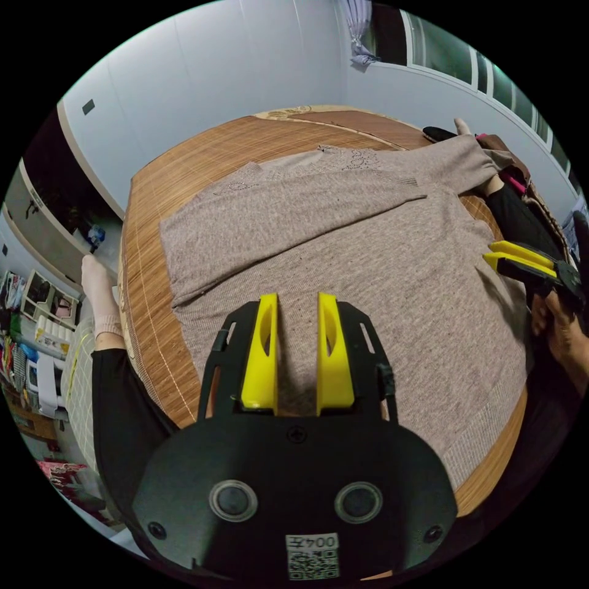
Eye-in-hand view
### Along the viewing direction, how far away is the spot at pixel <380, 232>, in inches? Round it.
It's roughly 10in from the lens.

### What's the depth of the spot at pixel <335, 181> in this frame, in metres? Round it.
About 0.30m.

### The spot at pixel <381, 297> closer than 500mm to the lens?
Yes.

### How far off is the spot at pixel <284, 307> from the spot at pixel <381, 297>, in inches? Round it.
It's about 5in.

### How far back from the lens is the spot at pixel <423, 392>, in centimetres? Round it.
Looks like 14cm.

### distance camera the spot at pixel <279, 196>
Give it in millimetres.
About 291mm.

